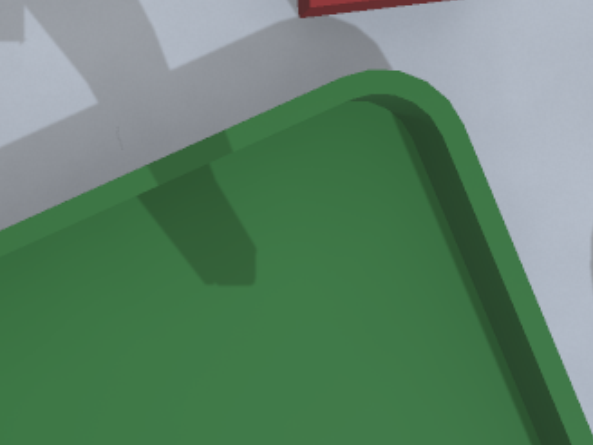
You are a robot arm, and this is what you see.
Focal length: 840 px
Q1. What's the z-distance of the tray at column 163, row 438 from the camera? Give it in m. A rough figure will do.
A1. approx. 0.23 metres

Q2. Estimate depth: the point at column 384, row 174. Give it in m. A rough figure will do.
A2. approx. 0.23 metres

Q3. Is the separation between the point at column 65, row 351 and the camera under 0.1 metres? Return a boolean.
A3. false

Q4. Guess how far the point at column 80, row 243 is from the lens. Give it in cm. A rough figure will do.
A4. approx. 22 centimetres

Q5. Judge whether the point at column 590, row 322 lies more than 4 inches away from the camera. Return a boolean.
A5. true

